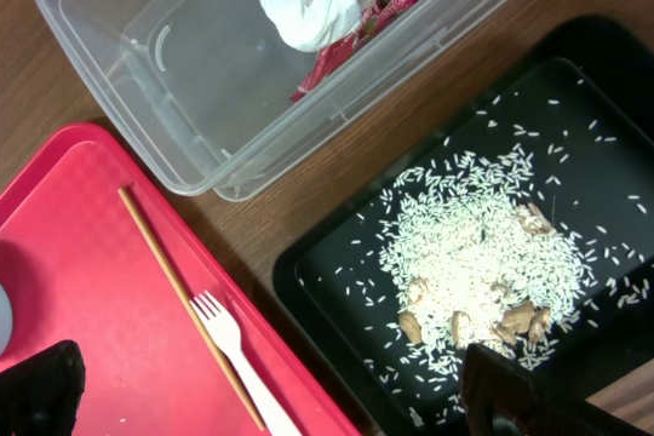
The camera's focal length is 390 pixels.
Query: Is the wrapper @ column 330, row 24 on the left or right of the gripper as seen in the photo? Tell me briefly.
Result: Right, as far as I can tell.
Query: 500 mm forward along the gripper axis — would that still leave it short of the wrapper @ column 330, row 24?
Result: No
